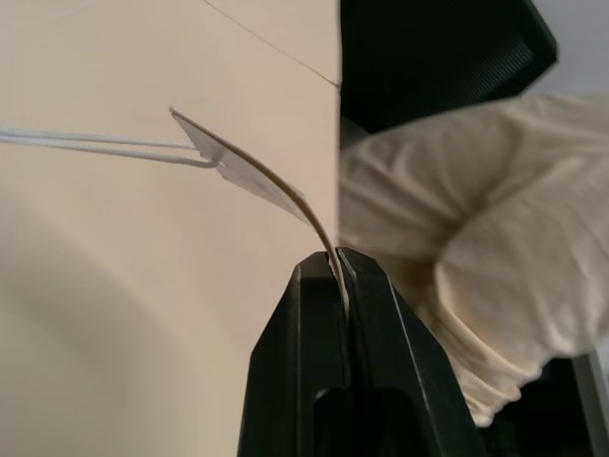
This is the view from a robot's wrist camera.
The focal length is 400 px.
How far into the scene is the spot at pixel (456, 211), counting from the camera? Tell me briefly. Its depth is about 21.8 in.
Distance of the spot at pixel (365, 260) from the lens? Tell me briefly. The spot at pixel (365, 260) sits about 3.2 in away.
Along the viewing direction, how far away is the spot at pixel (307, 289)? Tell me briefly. Somewhere near 2.9 in.
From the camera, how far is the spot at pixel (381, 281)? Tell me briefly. Approximately 3.0 in.
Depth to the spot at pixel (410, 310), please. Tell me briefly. It's 2.8 in away.
